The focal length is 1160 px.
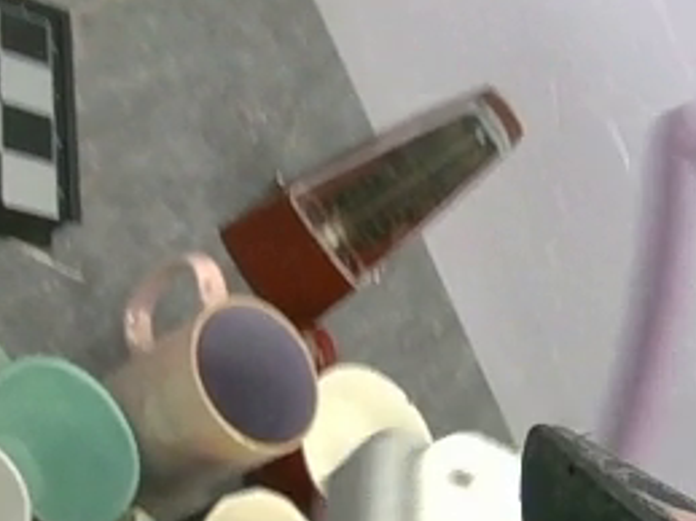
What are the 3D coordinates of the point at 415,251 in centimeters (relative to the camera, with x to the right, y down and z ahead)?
(5.0, -0.6, 95.8)

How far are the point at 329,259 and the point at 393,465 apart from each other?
1.708ft

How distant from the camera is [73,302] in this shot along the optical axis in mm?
692

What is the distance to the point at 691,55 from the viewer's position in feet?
2.831

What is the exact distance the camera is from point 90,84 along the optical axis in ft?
2.560

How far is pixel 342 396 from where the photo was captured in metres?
0.729

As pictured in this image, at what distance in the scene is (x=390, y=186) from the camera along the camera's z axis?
0.753 m

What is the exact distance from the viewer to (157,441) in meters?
0.609

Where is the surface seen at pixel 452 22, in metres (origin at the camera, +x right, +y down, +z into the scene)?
(0.081, -0.194, 0.980)

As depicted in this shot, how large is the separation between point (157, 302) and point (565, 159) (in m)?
0.362

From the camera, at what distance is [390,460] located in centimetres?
25.6

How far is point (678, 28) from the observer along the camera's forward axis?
0.867m

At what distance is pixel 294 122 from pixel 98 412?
37.4 centimetres

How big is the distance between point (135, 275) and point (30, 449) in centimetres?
15.9

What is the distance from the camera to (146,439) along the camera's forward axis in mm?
611

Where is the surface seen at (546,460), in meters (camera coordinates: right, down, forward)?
(0.023, 0.024, 0.140)
